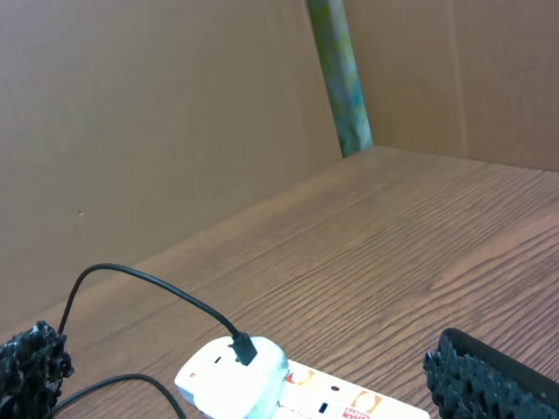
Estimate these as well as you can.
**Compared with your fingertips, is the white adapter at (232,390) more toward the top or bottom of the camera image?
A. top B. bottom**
B

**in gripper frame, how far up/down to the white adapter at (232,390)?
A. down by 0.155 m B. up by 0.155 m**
A

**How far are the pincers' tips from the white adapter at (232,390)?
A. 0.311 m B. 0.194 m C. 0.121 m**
B

